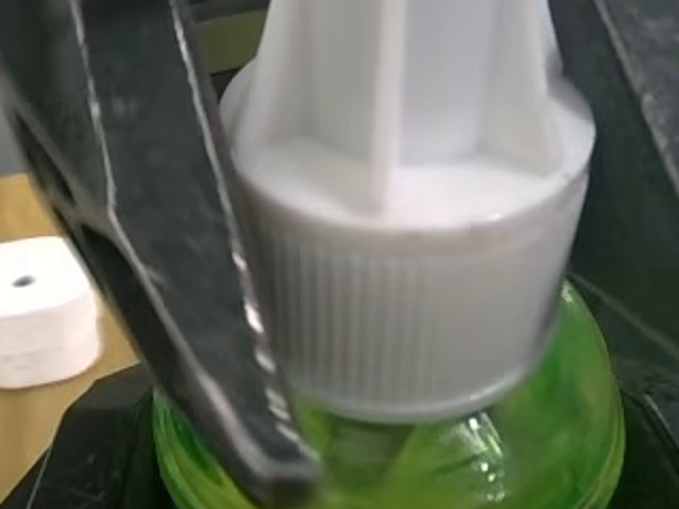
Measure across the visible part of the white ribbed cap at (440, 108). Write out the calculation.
Actual size ≈ 2.6 cm
Edges: (224, 108), (586, 108)
Apparent size = 586 − 224 = 362 px
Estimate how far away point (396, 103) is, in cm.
5.2
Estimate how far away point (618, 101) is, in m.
0.062
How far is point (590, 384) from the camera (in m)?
0.067
